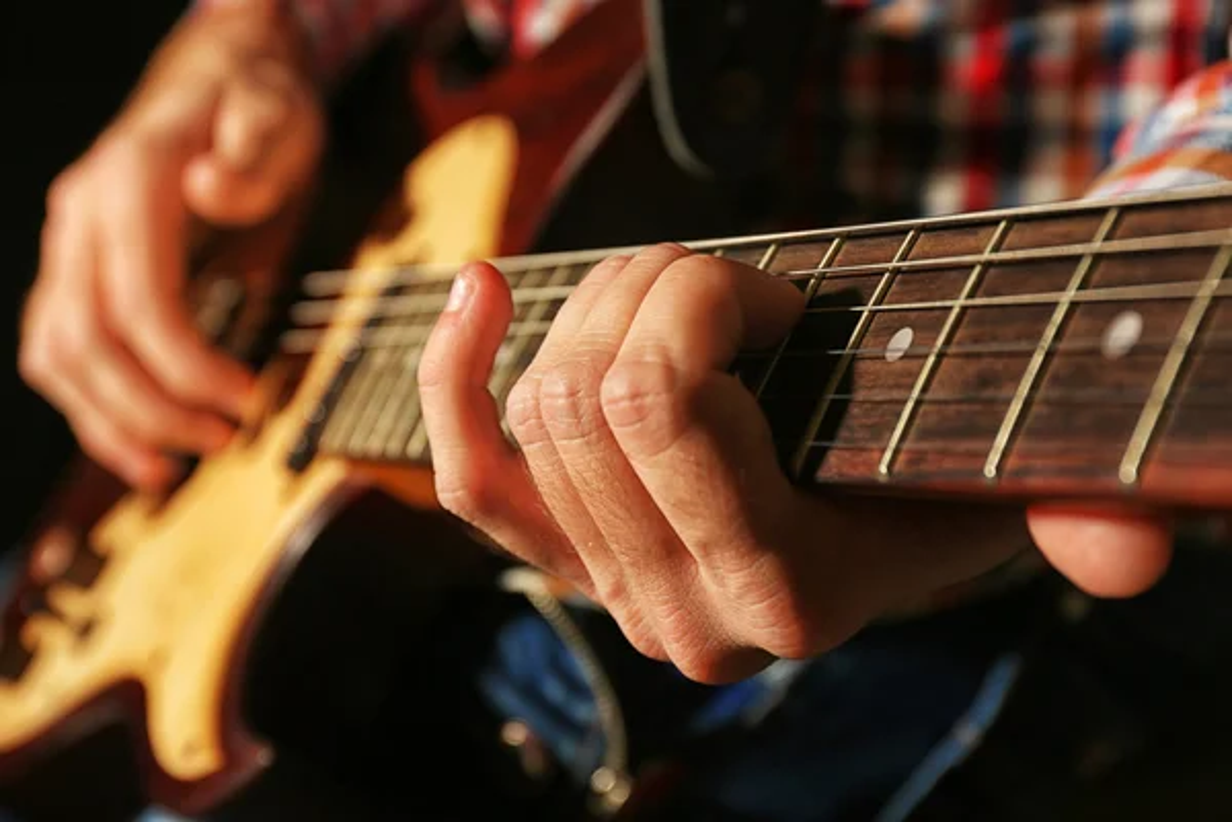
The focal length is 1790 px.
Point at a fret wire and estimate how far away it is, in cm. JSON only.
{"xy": [1044, 350], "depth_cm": 29.3}
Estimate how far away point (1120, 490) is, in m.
0.275
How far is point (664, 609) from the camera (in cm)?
34.1
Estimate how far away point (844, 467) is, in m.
0.309
